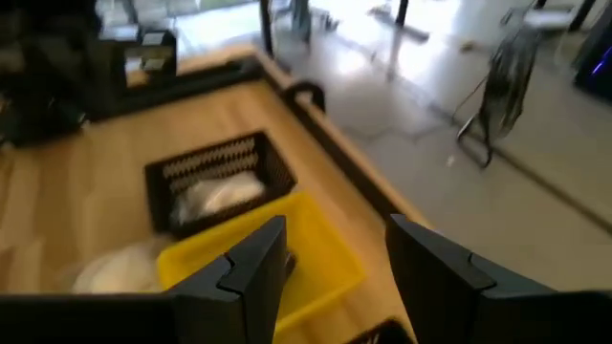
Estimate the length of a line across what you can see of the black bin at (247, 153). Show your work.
Physical size ~ 15.4 cm
Edge pixels: (149, 206), (285, 164)
Size in pixels = sqrt((285 - 149)**2 + (206 - 164)**2) = 142 px
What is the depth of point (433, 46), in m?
2.676
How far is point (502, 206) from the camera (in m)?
1.427
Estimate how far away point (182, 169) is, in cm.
38.6
